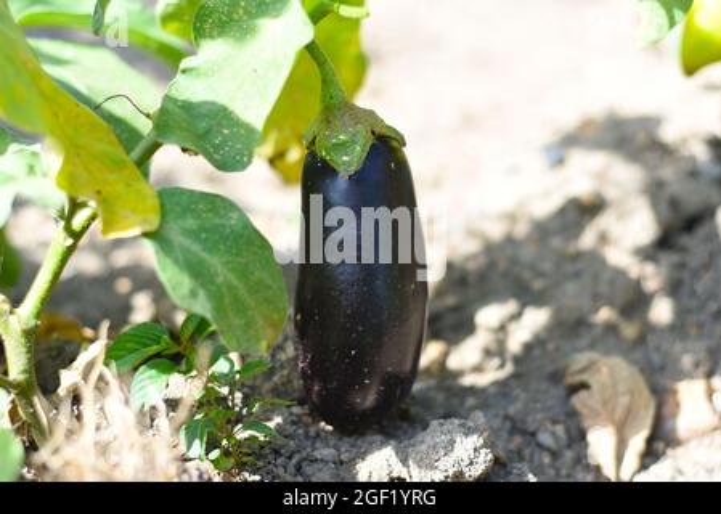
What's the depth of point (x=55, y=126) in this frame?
98.2 centimetres

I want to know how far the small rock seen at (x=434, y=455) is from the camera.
110.0 centimetres

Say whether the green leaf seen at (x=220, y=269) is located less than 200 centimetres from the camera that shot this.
Yes

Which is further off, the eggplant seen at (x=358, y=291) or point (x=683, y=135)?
Point (x=683, y=135)

